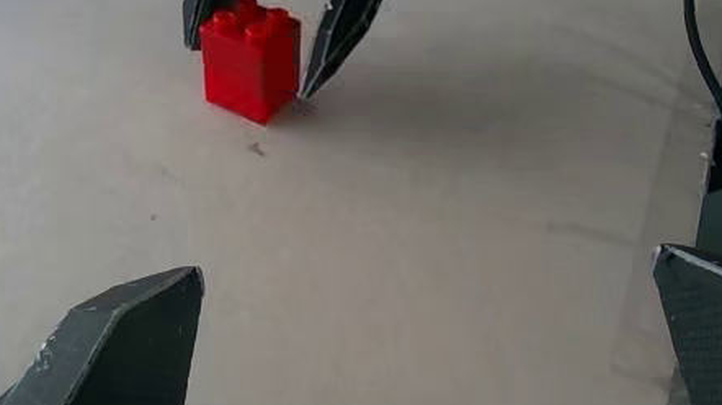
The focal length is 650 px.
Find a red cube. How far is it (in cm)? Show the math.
Position in the image: (250, 59)
Edges: (201, 61), (299, 61)
Size in pixels = 299 - 201 = 98 px
Physical size: about 4.1 cm
Depth = focal length * physical size / size in pixels = 650 * 4.1 / 98 = 27.2 cm
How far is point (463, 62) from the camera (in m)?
0.31
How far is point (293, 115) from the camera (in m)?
0.28
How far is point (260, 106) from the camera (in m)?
0.27
